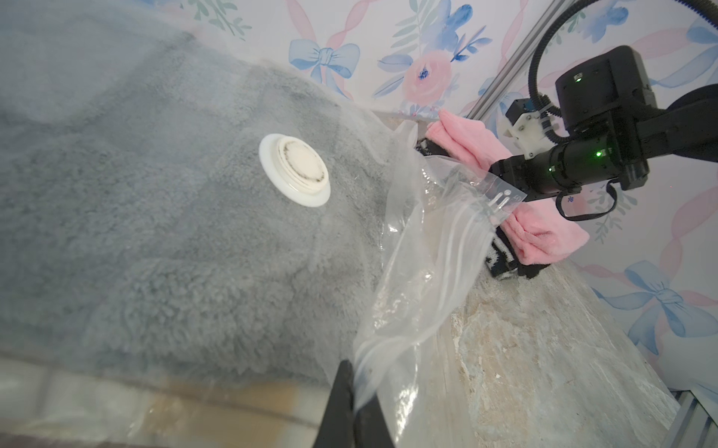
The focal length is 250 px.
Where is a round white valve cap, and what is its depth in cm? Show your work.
Location: (295, 168)
Opposite edges: (264, 137), (327, 200)
Size in the image = √((327 - 264)² + (200 - 137)²) = 89 px
Physical size ≈ 6.0 cm
Depth = focal length × physical size / size in the image = 250 × 6.0 / 89 = 16.9 cm
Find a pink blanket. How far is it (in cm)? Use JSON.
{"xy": [544, 237], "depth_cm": 40.7}
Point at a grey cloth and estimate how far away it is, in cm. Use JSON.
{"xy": [168, 269], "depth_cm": 10.9}
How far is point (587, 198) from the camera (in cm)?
58.3
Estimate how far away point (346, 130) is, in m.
0.224
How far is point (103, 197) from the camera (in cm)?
11.7
